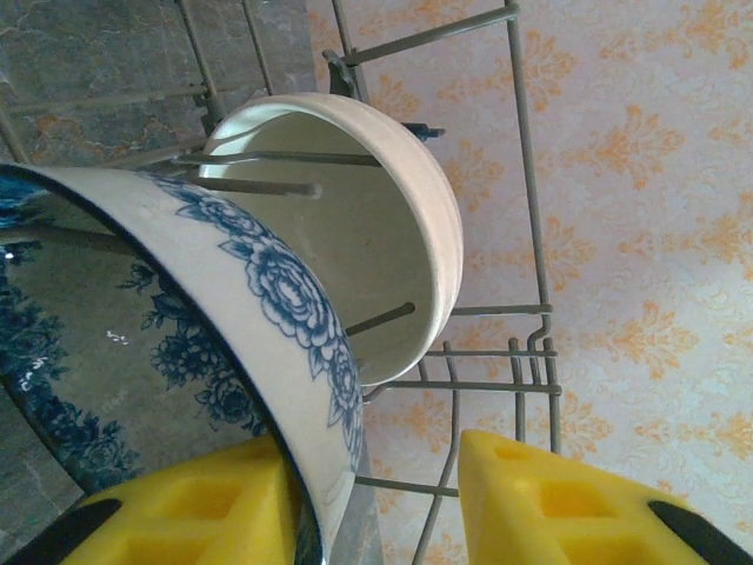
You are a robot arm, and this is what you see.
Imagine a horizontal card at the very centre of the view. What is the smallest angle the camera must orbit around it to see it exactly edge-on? 26°
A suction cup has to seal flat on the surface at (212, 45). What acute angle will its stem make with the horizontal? 90°
